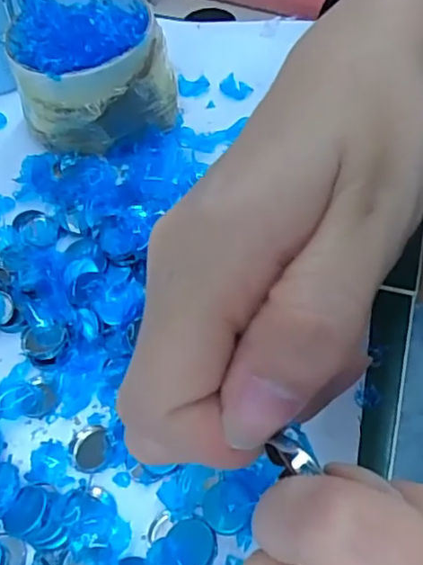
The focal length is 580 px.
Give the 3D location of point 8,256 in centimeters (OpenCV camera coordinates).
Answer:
(-10.2, -1.3, 29.9)

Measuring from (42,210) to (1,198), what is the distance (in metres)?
0.029

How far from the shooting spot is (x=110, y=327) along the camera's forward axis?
10.39 inches

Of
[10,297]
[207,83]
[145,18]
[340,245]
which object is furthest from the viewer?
[207,83]

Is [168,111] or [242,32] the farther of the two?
[242,32]

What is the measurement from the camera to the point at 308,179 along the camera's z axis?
0.355 ft

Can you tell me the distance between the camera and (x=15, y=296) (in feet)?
0.920

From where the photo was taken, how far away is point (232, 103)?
14.26 inches

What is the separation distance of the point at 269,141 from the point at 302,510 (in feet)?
0.227

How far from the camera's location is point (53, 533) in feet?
0.711

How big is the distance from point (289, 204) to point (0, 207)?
0.816 feet

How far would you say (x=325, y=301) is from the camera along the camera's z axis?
9.9cm

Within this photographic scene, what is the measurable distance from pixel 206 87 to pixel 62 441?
0.235m

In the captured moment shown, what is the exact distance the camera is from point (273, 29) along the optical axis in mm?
400

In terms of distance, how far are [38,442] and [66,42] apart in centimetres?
19.8

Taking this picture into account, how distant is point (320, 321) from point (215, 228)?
0.026 m

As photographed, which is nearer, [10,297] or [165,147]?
[10,297]

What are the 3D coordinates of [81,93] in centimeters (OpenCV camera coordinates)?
(-6.6, -9.7, 30.2)

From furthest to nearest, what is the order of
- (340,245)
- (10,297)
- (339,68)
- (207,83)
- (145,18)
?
(207,83)
(145,18)
(10,297)
(339,68)
(340,245)

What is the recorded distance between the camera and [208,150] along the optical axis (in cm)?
33.6

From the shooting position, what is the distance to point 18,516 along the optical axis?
0.728 feet

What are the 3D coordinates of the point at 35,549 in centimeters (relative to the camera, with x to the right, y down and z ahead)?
(-6.3, 9.5, 21.4)

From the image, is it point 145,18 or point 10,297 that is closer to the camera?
point 10,297
